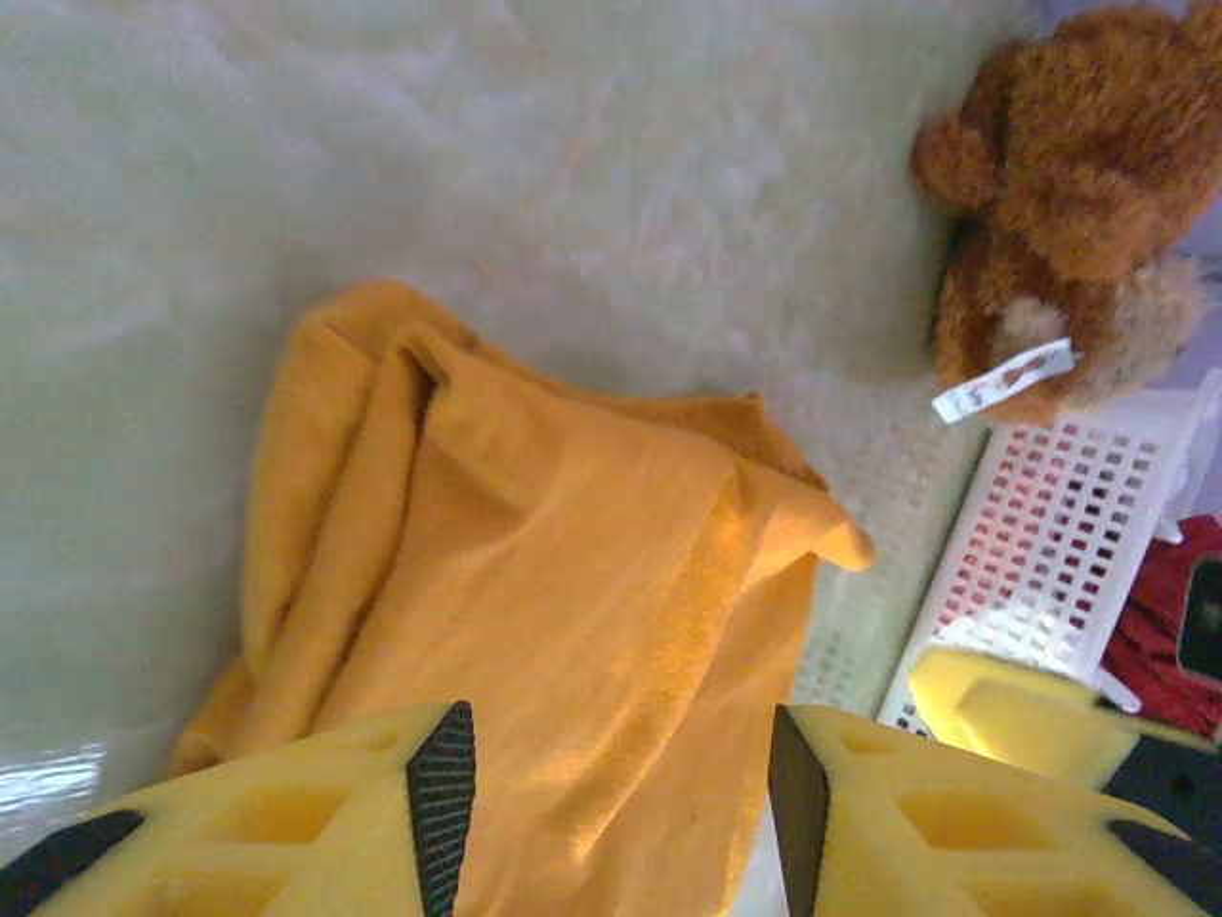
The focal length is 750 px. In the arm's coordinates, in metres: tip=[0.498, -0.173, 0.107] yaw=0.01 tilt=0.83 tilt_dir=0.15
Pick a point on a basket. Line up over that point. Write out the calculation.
Basket: pixel (1070, 537)
Where the gripper would land: (375, 534)
Offset right in the picture ≈ 0.398 m
Offset up in the picture ≈ -0.145 m
Picture right, in the arm's axes = (cos(yaw), sin(yaw)) = (cos(0.01), sin(0.01)) = (1.000, 0.010)
Picture up, in the arm's axes = (-sin(yaw), cos(yaw)) = (-0.010, 1.000)
Move = offset right · picture right + offset up · picture up = 0.398 · (1.000, 0.010) + (-0.145) · (-0.010, 1.000) = (0.399, -0.141) m
Target = tip + move = (0.498, -0.173) + (0.399, -0.141) = (0.897, -0.314) m
Distance to move = √(0.399² + (-0.141)²) = 0.423 m
Lined up before the move (within 0.02 m)? 0.423 ≥ 0.02, so no
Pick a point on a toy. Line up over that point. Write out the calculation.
Toy: pixel (1070, 191)
Where the gripper would land: (375, 534)
Offset right in the picture ≈ 0.280 m
Offset up in the picture ≈ 0.047 m
Picture right, in the arm's axes = (cos(yaw), sin(yaw)) = (cos(0.01), sin(0.01)) = (1.000, 0.010)
Picture up, in the arm's axes = (-sin(yaw), cos(yaw)) = (-0.010, 1.000)
Move = offset right · picture right + offset up · picture up = 0.280 · (1.000, 0.010) + 0.047 · (-0.010, 1.000) = (0.280, 0.050) m
Target = tip + move = (0.498, -0.173) + (0.280, 0.050) = (0.778, -0.123) m
Distance to move = √(0.280² + 0.050²) = 0.284 m
Lined up before the move (within 0.02 m)? 0.284 ≥ 0.02, so no
